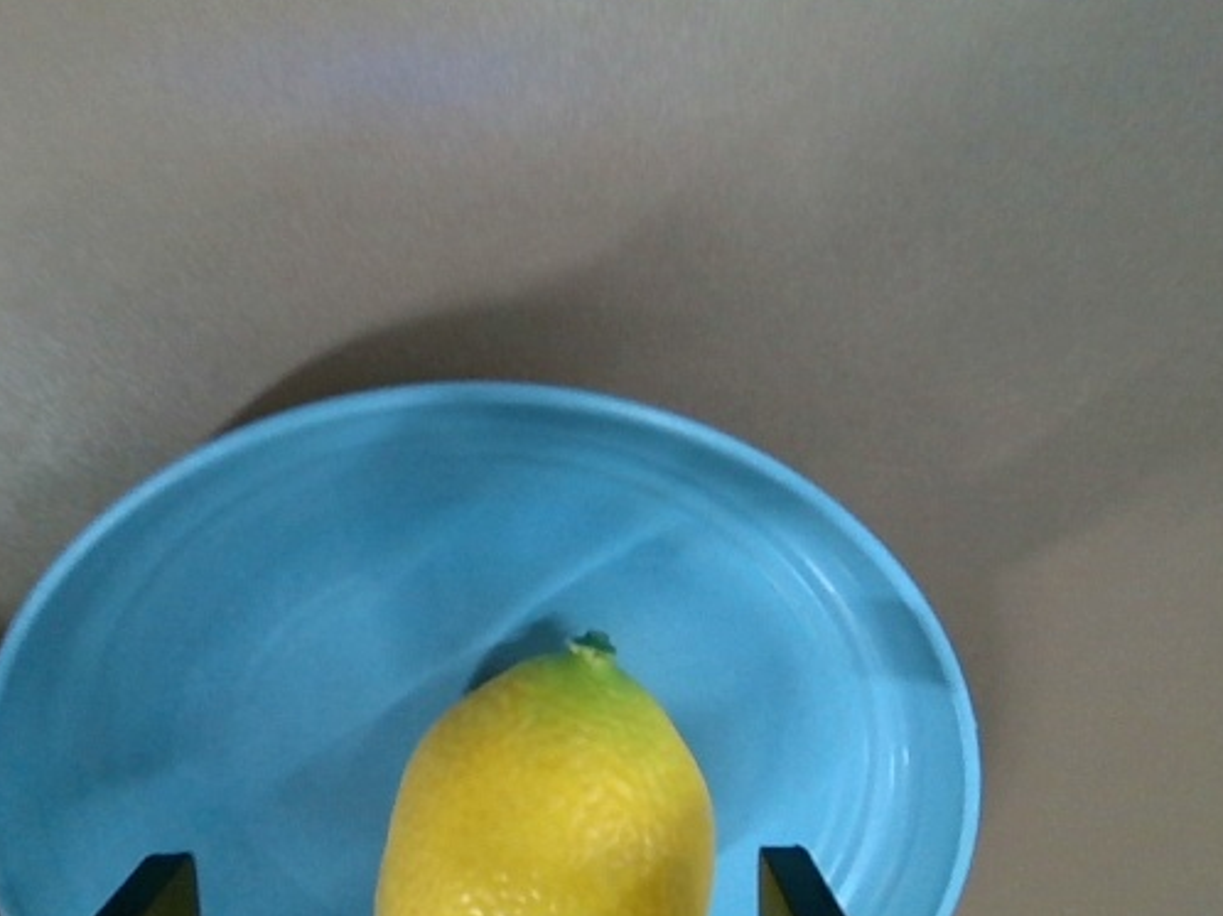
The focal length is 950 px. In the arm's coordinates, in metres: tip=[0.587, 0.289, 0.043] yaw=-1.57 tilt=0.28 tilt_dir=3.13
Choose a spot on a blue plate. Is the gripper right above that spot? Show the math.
Blue plate: at (266, 634)
Where the gripper would land: (481, 863)
Error right in the picture ~ -0.046 m
Error up in the picture ~ 0.020 m
Picture right, in the arm's axes = (cos(yaw), sin(yaw)) = (cos(-1.57), sin(-1.57)) = (0.001, -1.000)
Picture up, in the arm's axes = (-sin(yaw), cos(yaw)) = (1.000, 0.001)
Move = error right * picture right + error up * picture up = -0.046 * (0.001, -1.000) + 0.020 * (1.000, 0.001) = (0.020, 0.046) m
Goal = tip + move = (0.587, 0.289) + (0.020, 0.046) = (0.607, 0.335) m
Length of the move = sqrt(0.020**2 + 0.046**2) = 0.050 m
Lined up (within 0.02 m)? 0.050 >= 0.02, so no
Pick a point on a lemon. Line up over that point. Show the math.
Lemon: at (546, 882)
Where the gripper would land: (481, 863)
Error right in the picture ~ 0.011 m
Error up in the picture ~ -0.001 m
Picture right, in the arm's axes = (cos(yaw), sin(yaw)) = (cos(-1.57), sin(-1.57)) = (0.001, -1.000)
Picture up, in the arm's axes = (-sin(yaw), cos(yaw)) = (1.000, 0.001)
Move = error right * picture right + error up * picture up = 0.011 * (0.001, -1.000) + (-0.001) * (1.000, 0.001) = (-0.001, -0.011) m
Goal = tip + move = (0.587, 0.289) + (-0.001, -0.011) = (0.586, 0.278) m
Length of the move = sqrt((-0.001)**2 + (-0.011)**2) = 0.011 m
Lined up already (within 0.02 m)? 0.011 < 0.02, so yes
